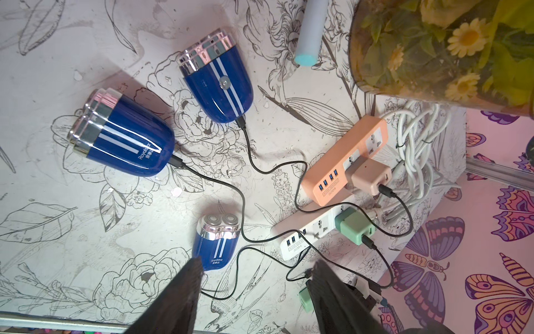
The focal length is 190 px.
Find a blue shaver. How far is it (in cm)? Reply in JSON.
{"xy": [212, 66], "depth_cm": 16.0}
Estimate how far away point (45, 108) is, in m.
0.150
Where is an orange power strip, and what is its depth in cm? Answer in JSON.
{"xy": [364, 139], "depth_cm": 28.8}
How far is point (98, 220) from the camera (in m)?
0.194
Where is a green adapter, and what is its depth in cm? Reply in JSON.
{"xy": [355, 226], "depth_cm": 29.8}
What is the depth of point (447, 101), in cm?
20.3
